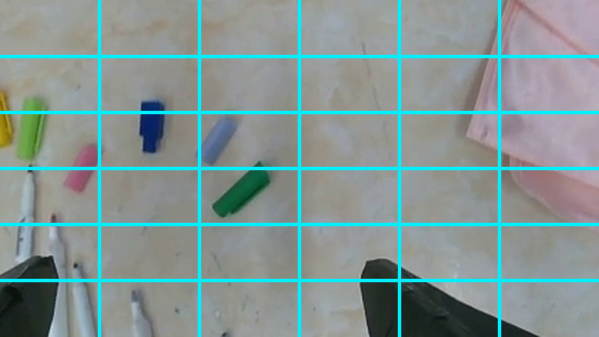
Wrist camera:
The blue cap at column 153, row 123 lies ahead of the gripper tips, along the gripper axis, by 18.5 centimeters.
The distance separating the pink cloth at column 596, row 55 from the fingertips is 29.4 centimeters.
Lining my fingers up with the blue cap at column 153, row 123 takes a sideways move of 4.2 centimeters to the left.
